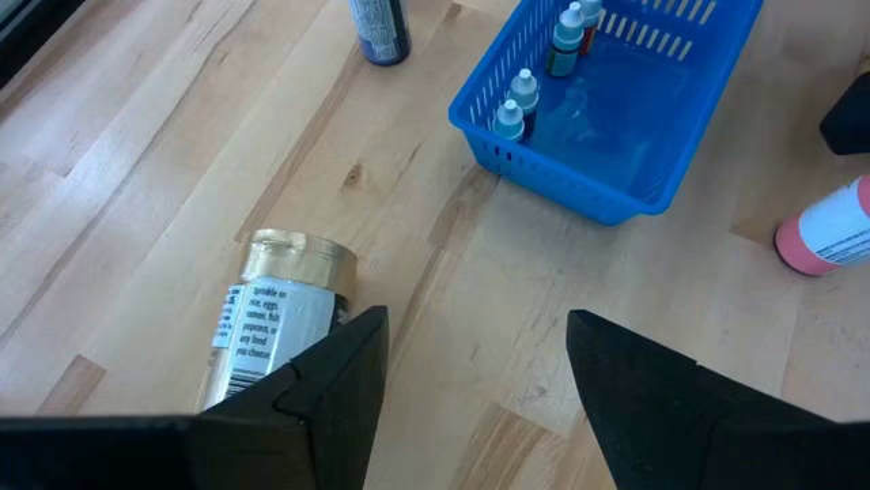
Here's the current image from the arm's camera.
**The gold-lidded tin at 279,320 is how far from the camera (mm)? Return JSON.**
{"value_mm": 190}

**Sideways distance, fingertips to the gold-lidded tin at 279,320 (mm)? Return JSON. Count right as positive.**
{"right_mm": -79}

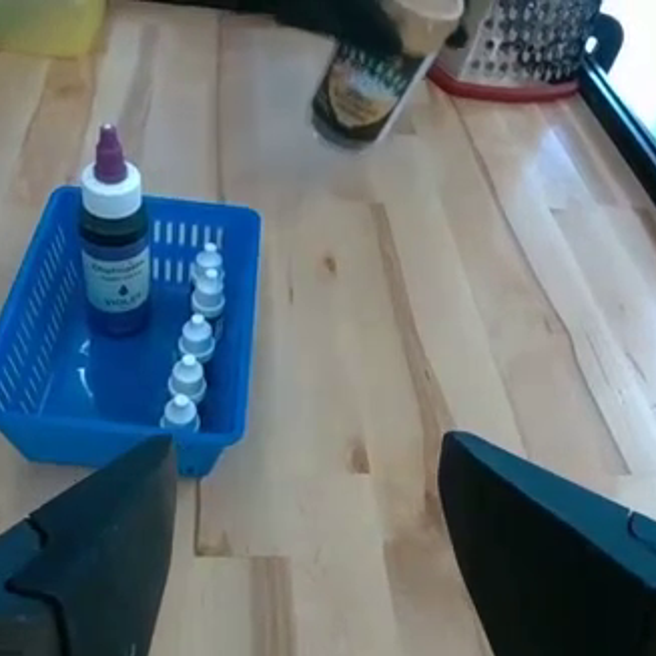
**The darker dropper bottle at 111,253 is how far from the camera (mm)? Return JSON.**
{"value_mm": 317}

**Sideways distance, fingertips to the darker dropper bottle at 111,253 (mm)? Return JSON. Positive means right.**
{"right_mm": -84}

